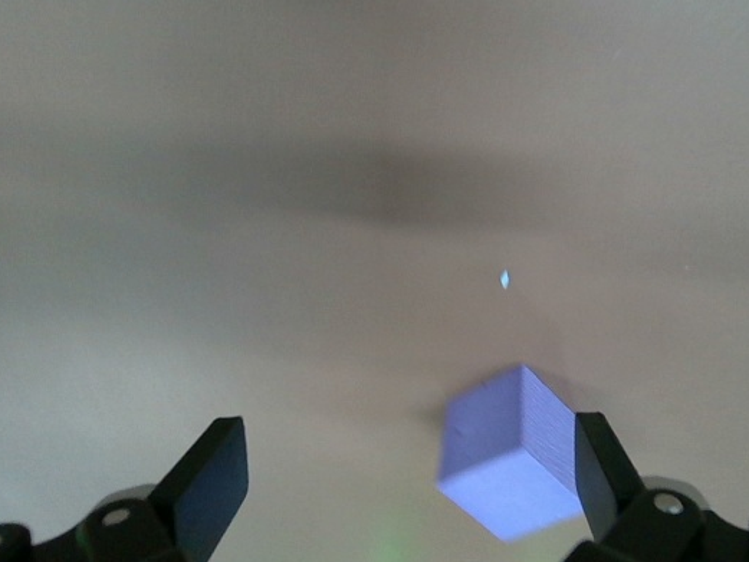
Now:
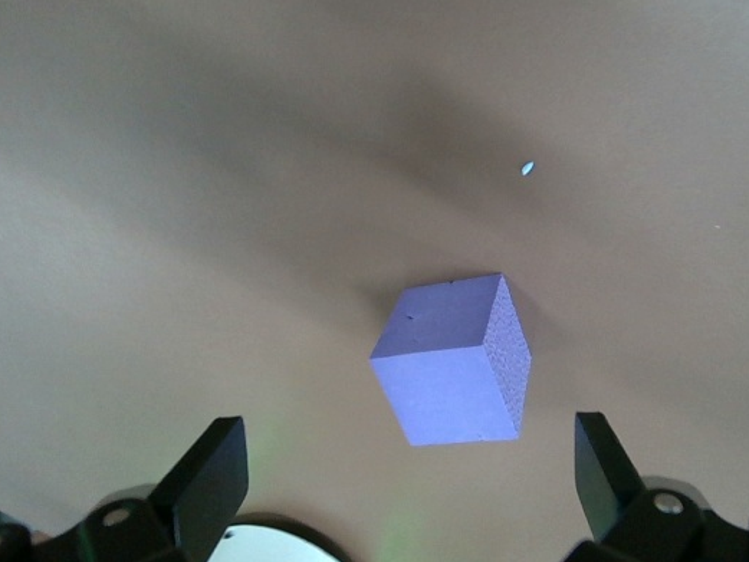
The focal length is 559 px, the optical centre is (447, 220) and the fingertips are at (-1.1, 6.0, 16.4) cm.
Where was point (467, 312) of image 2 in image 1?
[504, 416]
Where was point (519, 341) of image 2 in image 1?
[560, 412]
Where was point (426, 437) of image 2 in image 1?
[511, 530]
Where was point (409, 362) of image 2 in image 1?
[470, 478]
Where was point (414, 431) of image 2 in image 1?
[500, 529]
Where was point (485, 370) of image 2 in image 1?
[535, 467]
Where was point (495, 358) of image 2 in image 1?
[540, 450]
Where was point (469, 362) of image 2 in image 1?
[519, 464]
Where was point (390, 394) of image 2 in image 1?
[466, 507]
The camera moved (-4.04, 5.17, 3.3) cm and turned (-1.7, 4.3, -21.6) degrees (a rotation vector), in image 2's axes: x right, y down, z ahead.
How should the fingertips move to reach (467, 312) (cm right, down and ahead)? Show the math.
In image 1: (504, 416)
Lens distortion: small
With the camera's turn undone = (504, 416) rotated by (1.7, -4.3, 21.6) degrees = (390, 397)
Parallax in y = 397 - 312 = 85 px
Pixels from centre = 397 - 220 = 177 px
Depth = (focal length * move down - pixels from centre * move ahead) / parallax = (559 * 5.17 - 177 * 3.3) / 85 = (2890.03 - 584.1) / 85 = 2305.93 / 85 = 27.1 cm
Right of the camera = (x - centre x) * depth / focal length = (467 - 447) * 27.1 / 559 = 1.0 cm
Down from the camera = (y - centre y) * depth / focal length = (312 - 220) * 27.1 / 559 = 4.5 cm
Offset = (right, down, depth) - fingertips = (1.0, 4.5, 27.1) - (-1.1, 6.0, 16.4) = (2.1, -1.5, 10.7) cm
Would the fingertips close on that exact spot? no
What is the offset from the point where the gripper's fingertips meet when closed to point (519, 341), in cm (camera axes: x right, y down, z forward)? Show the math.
In image 1: (560, 412)
Lens distortion: small
With the camera's turn undone = (560, 412) rotated by (1.7, -4.3, 21.6) degrees = (443, 412)
Parallax in x = 443 - 519 = -76 px
Pixels from centre = 443 - 447 = -4 px
Depth = (focal length * move right - pixels from centre * move ahead) / parallax = (559 * (-4.04) - (-4) * 3.3) / (-76) = (-2258.36 - (-13.2)) / (-76) = -2245.16 / (-76) = 29.5 cm
Right of the camera = (x - centre x) * depth / focal length = (519 - 447) * 29.5 / 559 = 3.8 cm
Down from the camera = (y - centre y) * depth / focal length = (341 - 220) * 29.5 / 559 = 6.4 cm
Offset = (right, down, depth) - fingertips = (3.8, 6.4, 29.5) - (-1.1, 6.0, 16.4) = (4.9, 0.4, 13.1) cm
Would the fingertips close on that exact spot? no
